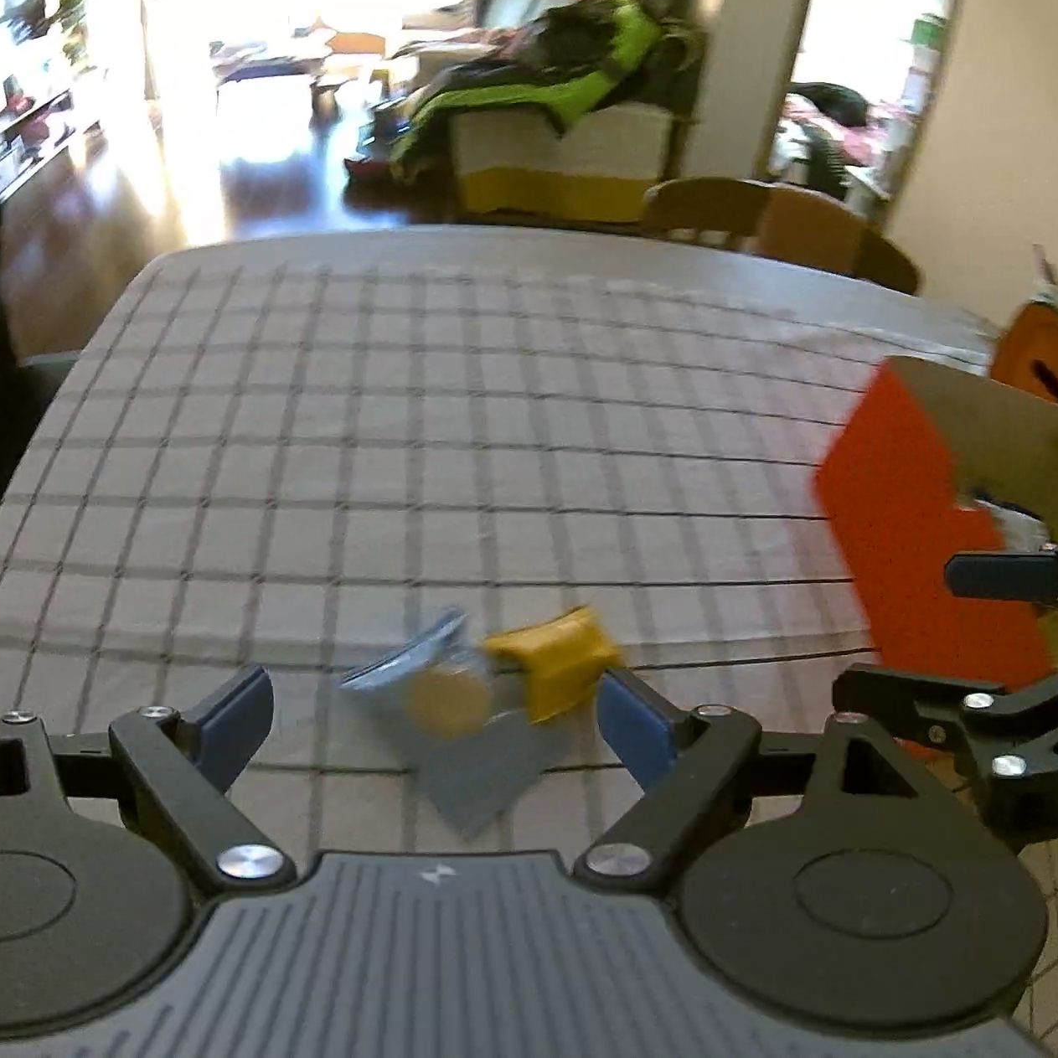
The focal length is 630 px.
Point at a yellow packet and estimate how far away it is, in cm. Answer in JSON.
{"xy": [556, 663], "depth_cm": 25.6}
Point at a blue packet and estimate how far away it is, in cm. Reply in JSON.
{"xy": [443, 728], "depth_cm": 24.6}
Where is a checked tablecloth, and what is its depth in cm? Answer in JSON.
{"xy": [359, 437], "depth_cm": 36.3}
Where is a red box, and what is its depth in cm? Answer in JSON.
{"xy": [921, 546], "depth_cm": 26.0}
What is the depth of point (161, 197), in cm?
240.8
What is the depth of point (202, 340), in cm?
41.9
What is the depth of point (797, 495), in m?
0.36
